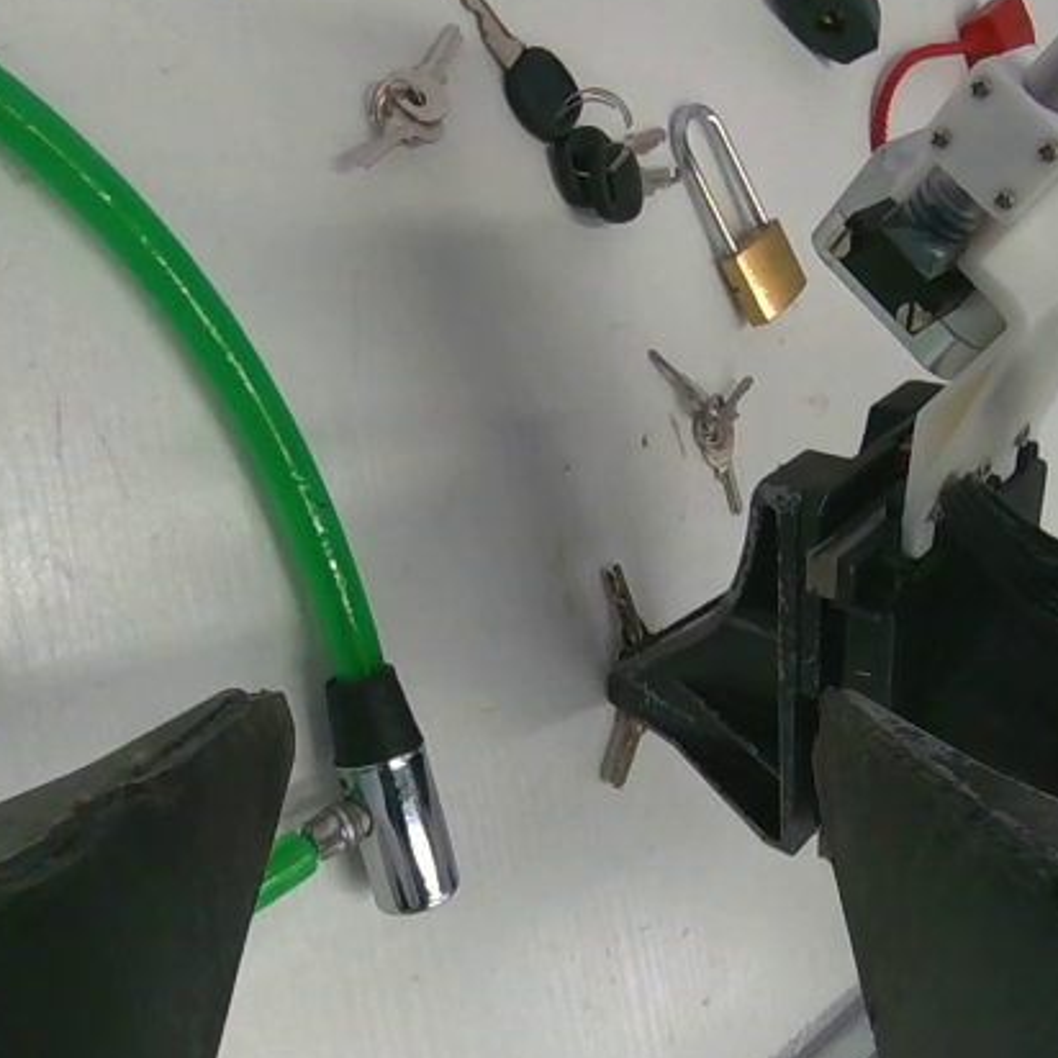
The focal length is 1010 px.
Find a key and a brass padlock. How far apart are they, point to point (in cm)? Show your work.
Key: at (537, 88), depth ~ 27.9 cm
Brass padlock: at (761, 270), depth ~ 34.1 cm
Difference across the image ~ 8.2 cm
Depth difference = 34.1 - 27.9 = 6.2 cm
Distance = sqrt(difference across the image**2 + depth difference**2) = sqrt(8.2**2 + 6.2**2) = 10.3 cm
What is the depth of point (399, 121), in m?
0.251
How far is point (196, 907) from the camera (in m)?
0.115
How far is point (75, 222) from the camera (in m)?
0.202
